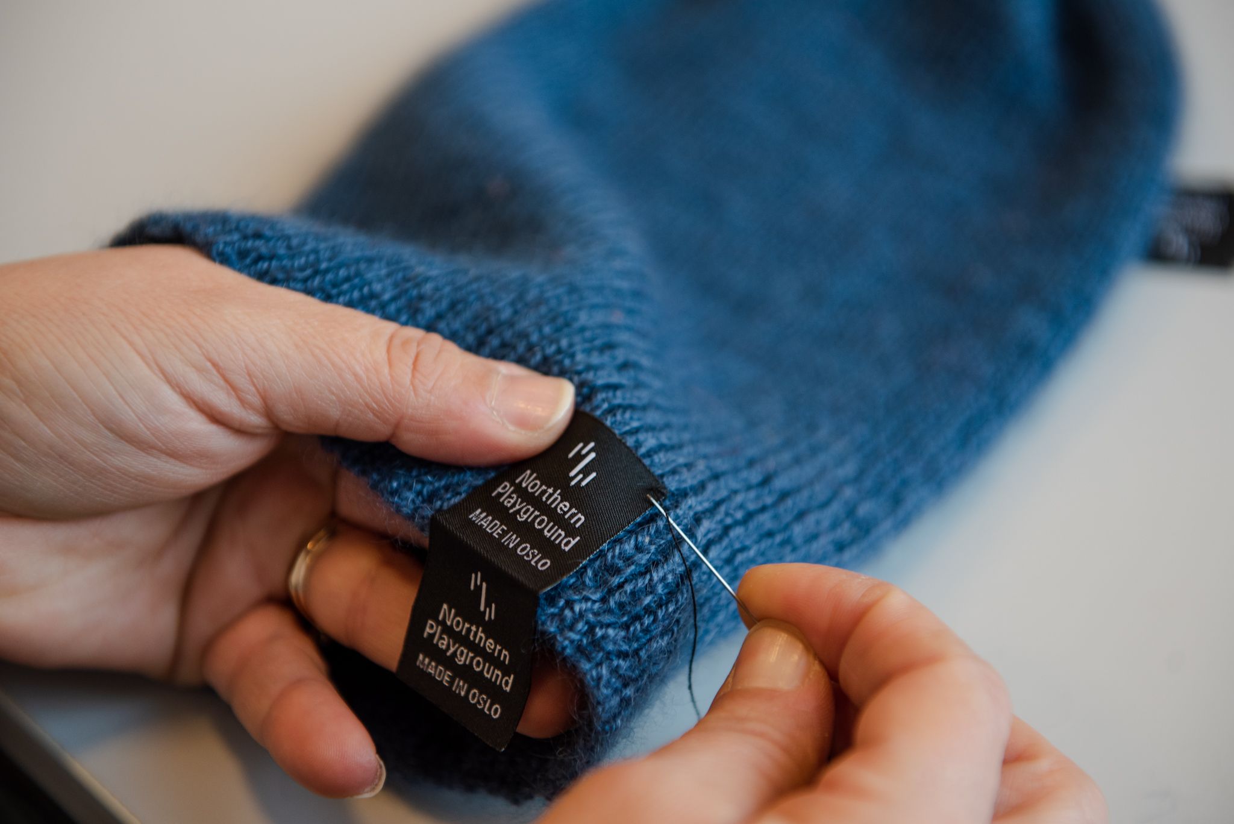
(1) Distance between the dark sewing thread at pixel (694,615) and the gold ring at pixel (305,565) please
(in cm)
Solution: 7.2 centimeters.
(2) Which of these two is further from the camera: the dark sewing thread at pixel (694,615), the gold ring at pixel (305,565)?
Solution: The gold ring.
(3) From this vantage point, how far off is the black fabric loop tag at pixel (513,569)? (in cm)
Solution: 15.5 centimeters.
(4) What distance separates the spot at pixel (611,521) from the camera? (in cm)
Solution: 16.0 centimeters.
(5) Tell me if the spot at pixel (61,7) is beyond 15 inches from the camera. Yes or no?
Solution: No.
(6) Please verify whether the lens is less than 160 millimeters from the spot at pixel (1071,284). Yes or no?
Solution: No.
